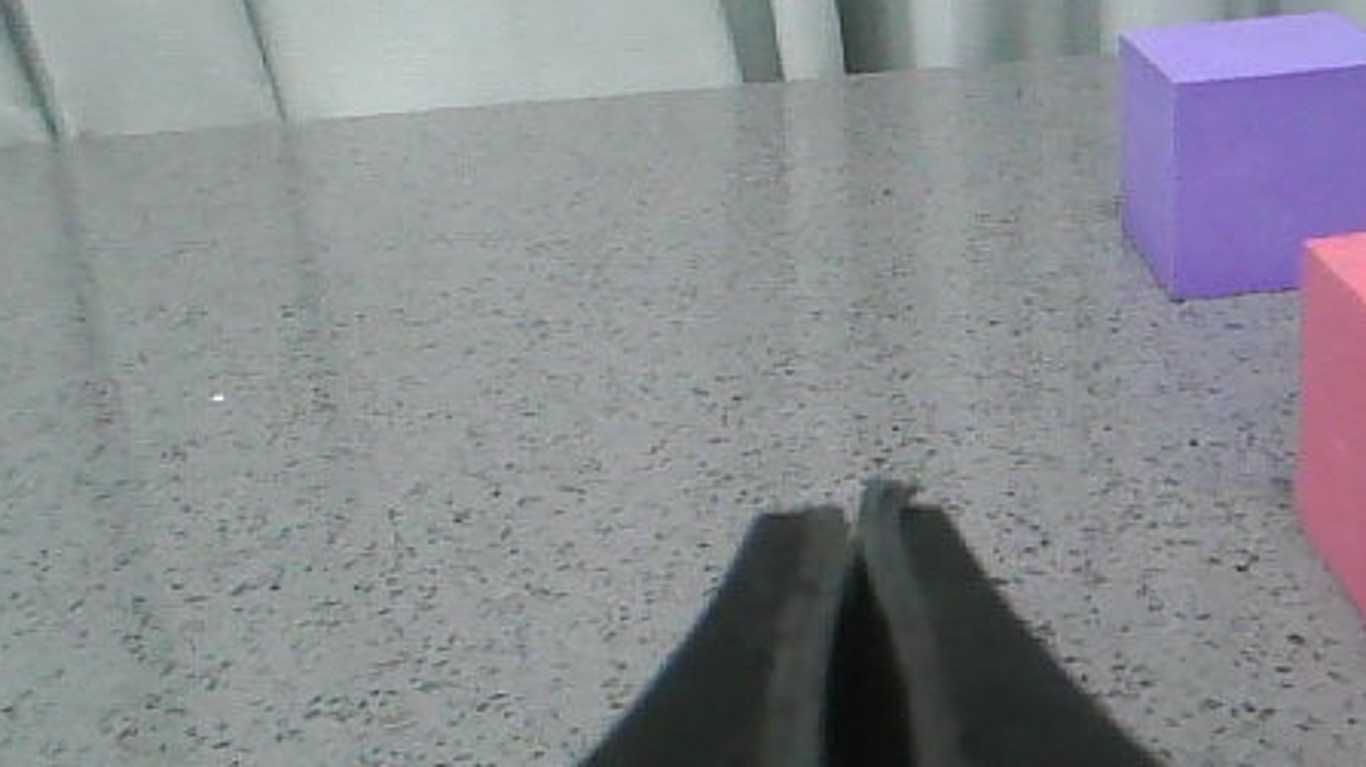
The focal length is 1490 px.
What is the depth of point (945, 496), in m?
0.313
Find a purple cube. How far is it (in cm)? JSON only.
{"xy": [1266, 120], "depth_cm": 37.8}
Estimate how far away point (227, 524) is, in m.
0.328
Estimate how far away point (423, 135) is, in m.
0.609
